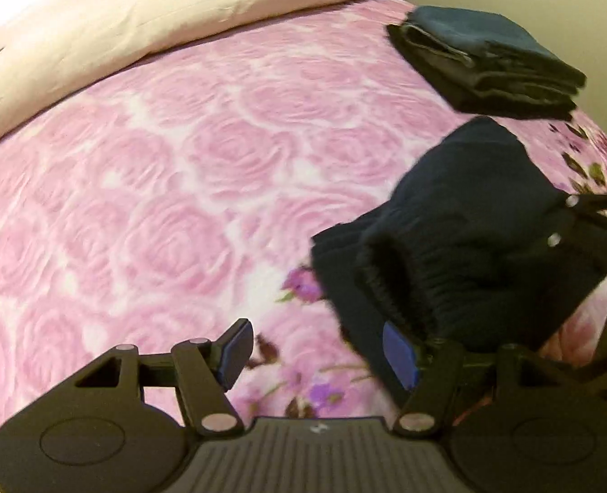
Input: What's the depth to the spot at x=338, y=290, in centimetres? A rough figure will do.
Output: 27cm or so.
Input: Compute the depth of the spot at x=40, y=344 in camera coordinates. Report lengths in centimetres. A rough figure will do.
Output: 23cm or so.
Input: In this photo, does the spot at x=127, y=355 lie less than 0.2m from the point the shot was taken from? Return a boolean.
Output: true
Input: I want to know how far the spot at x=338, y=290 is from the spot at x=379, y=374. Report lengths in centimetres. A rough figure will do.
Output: approx 7cm
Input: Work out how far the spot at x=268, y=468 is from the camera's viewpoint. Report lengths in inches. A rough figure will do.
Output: Roughly 2in.
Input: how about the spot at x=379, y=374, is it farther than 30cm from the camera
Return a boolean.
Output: false
